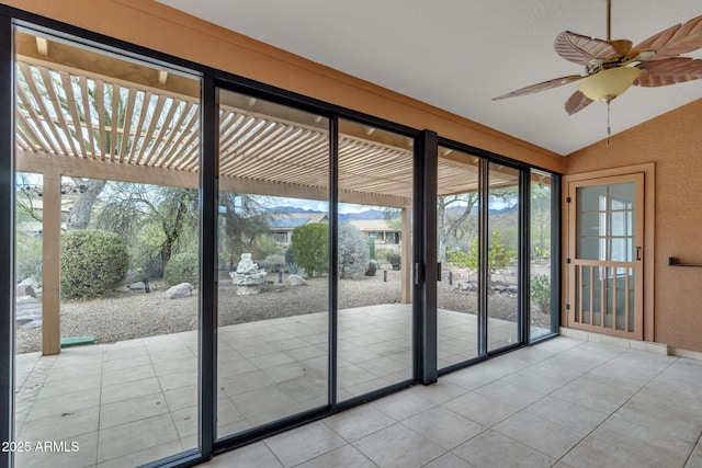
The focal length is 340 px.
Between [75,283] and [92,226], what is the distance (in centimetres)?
38

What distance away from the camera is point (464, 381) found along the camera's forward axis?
3.36m

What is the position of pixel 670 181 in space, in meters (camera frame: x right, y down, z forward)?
(3.96, -0.65, 4.16)

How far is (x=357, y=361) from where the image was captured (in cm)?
351

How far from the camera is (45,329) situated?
7.01 ft

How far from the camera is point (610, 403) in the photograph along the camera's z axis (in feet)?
9.44

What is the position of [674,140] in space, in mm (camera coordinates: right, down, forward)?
(3974, -1147, 4137)

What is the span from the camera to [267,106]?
2.56 m

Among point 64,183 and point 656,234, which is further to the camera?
point 656,234

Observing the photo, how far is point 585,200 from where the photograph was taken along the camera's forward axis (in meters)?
4.96

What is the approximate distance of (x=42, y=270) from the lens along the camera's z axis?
6.60 feet

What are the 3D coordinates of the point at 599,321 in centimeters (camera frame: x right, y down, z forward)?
(350, 124, 474)

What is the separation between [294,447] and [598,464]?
193cm

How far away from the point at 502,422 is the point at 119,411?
2935 mm

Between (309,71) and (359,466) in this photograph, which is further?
(309,71)

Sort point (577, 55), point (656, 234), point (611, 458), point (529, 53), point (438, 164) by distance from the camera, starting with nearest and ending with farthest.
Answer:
1. point (577, 55)
2. point (611, 458)
3. point (529, 53)
4. point (438, 164)
5. point (656, 234)

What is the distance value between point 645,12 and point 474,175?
1.98 metres

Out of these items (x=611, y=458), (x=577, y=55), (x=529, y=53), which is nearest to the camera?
(x=577, y=55)

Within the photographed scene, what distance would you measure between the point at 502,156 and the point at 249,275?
11.2 feet

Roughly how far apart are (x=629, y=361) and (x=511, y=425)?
249cm

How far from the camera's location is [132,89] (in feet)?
7.43

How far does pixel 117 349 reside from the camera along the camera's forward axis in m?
2.67
